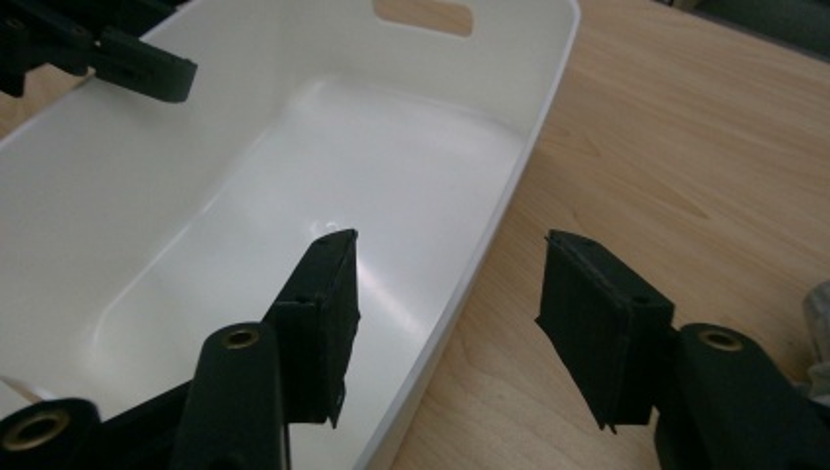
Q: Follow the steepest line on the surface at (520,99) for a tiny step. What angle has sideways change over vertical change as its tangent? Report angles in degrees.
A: 13
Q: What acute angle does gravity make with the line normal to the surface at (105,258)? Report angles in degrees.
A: 81
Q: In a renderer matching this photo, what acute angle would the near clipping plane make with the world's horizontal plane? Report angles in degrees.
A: 34
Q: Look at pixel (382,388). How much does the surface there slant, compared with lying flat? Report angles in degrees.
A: 1
